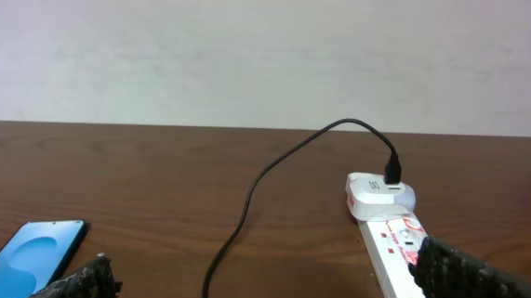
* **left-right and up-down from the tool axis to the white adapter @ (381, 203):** 136 mm right, 101 mm down
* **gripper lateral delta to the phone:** 232 mm left
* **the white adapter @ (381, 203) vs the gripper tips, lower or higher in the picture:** higher
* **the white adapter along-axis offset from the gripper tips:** 207 mm
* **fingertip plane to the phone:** 165 mm
